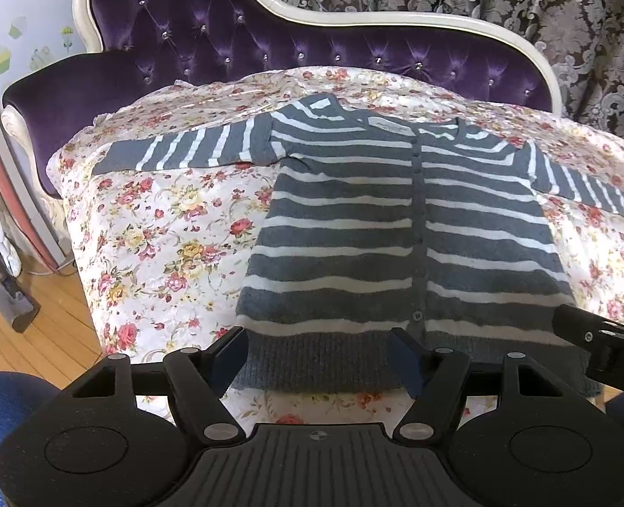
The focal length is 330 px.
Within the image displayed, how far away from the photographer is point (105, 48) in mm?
575

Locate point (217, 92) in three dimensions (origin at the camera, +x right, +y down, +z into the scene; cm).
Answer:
(-19.9, -33.7, 61.6)

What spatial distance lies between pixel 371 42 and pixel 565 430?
0.800m

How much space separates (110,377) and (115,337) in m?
0.202

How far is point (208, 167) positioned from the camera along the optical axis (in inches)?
15.42

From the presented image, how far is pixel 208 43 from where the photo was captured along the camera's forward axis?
676 mm

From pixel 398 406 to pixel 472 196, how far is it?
0.244m

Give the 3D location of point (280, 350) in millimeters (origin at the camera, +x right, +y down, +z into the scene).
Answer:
(-22, 68, 224)

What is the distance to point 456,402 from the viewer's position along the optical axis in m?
0.069

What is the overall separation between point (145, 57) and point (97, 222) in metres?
0.549

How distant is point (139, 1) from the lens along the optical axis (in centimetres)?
54.5

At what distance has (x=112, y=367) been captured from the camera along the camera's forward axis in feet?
0.272

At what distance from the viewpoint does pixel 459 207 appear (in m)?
0.318

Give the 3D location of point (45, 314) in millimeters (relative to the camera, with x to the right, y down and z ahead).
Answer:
(-715, 158, 660)

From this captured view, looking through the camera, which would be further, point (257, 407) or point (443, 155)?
point (443, 155)

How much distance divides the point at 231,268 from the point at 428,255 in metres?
0.177

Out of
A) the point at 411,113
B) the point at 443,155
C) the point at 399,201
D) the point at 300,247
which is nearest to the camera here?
the point at 300,247

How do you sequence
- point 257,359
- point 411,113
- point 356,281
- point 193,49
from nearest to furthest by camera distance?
point 257,359 < point 356,281 < point 411,113 < point 193,49

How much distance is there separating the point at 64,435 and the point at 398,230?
0.289 metres

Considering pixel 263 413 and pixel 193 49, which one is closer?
pixel 263 413

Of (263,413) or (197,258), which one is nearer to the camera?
(263,413)

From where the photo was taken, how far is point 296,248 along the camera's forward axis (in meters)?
0.294

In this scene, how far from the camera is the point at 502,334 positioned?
218 mm
